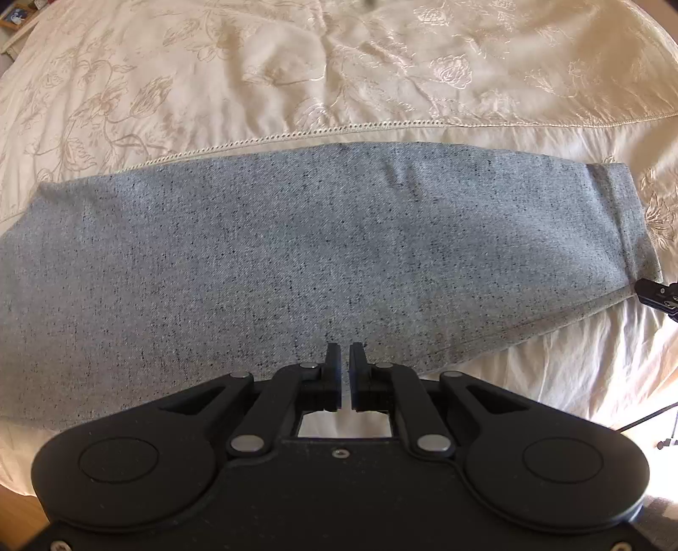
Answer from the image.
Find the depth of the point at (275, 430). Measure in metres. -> Estimated at 0.064 m.
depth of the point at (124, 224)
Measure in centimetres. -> It's 22.4 cm away.
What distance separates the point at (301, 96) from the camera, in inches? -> It's about 10.2 in away.
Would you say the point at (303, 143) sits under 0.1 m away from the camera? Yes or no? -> no
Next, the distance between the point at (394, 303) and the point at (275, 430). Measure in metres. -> Looks like 0.168 m.
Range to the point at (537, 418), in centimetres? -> I'd estimate 6.1 cm.
